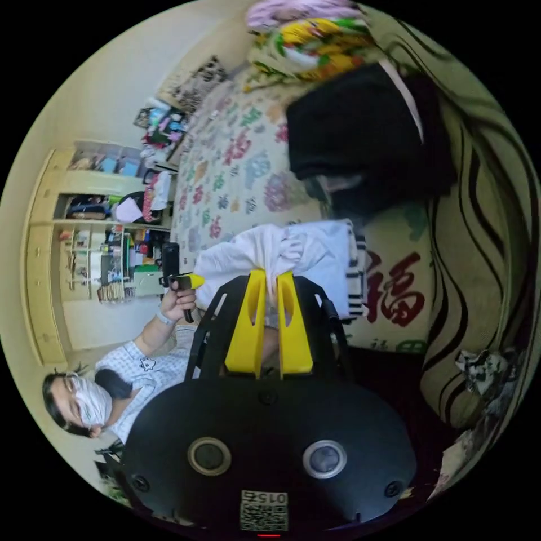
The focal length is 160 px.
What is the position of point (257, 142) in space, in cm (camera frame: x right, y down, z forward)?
(-5.1, -46.9, 44.9)

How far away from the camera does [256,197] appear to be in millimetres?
453

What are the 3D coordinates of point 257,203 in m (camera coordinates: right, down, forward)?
(-0.045, -0.215, 0.451)

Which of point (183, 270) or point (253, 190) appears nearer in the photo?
point (253, 190)

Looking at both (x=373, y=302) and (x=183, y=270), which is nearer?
(x=373, y=302)

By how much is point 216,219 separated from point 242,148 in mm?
305

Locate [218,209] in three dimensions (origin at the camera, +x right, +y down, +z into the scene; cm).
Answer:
(-21.0, -25.7, 57.6)

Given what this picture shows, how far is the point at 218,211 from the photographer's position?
57.9cm

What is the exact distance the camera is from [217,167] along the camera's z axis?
0.597 metres

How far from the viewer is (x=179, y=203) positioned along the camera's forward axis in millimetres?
889

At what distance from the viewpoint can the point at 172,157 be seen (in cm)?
122.3

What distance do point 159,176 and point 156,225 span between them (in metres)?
0.990

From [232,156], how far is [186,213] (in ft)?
1.445

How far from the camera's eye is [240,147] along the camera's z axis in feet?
1.654

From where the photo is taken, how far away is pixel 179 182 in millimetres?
926

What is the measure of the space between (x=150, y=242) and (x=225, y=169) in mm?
2021

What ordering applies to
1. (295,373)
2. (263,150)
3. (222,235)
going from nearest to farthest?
(295,373)
(263,150)
(222,235)

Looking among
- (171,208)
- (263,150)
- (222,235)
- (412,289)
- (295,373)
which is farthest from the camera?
(171,208)

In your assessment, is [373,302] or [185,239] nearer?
[373,302]

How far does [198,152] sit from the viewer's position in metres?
0.763

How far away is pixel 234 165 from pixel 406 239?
612mm

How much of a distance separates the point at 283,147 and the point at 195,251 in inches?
22.90

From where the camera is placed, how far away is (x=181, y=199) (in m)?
0.874
